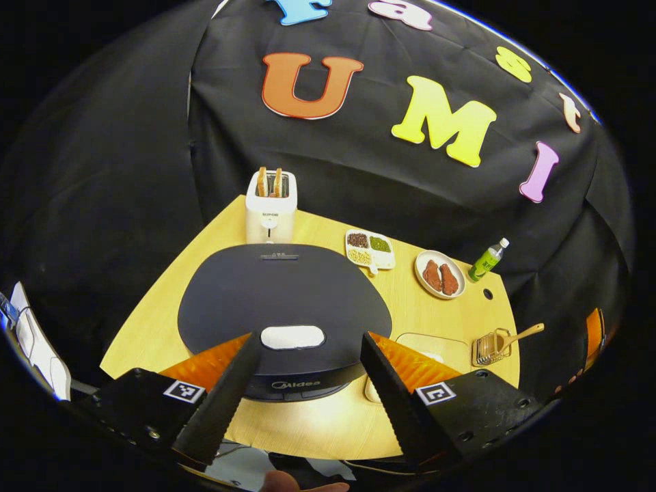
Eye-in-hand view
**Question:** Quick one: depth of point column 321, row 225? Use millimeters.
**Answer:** About 663 millimeters from the camera.

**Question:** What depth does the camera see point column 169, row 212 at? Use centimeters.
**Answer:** Maybe 68 centimeters.

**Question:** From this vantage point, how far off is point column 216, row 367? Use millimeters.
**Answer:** 89 millimeters from the camera.

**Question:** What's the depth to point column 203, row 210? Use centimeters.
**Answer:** Depth: 84 centimeters.

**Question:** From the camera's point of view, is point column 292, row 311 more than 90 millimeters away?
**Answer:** Yes.

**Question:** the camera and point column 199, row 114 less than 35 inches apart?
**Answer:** Yes.

